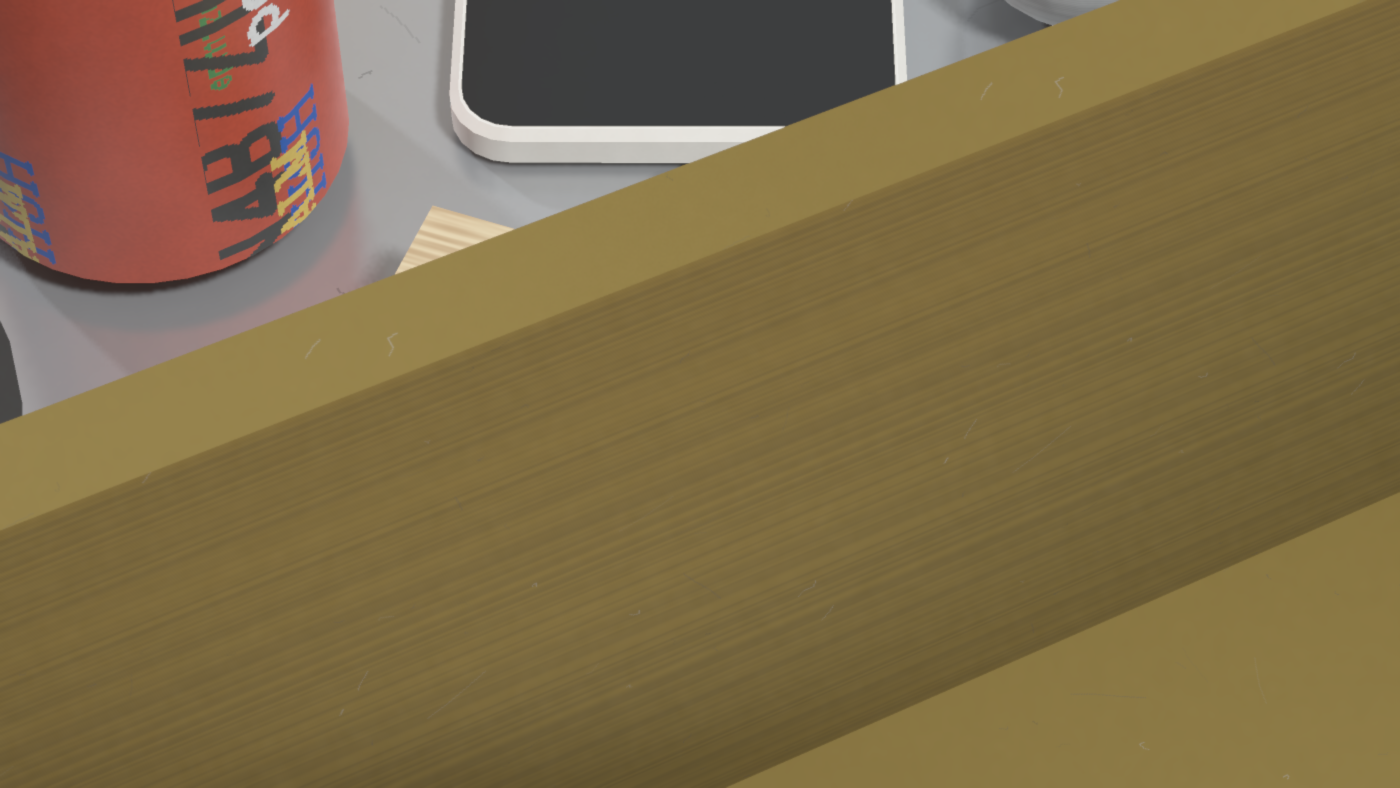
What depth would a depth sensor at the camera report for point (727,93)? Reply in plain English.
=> The camera is 52.3 cm from point (727,93).
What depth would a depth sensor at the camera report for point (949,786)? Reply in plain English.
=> The camera is 45.1 cm from point (949,786).
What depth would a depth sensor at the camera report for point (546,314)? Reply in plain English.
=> The camera is 35.2 cm from point (546,314).
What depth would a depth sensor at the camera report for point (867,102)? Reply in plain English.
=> The camera is 37.1 cm from point (867,102).
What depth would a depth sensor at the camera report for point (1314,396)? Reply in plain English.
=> The camera is 44.7 cm from point (1314,396).
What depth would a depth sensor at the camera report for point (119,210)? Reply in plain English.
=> The camera is 48.8 cm from point (119,210).
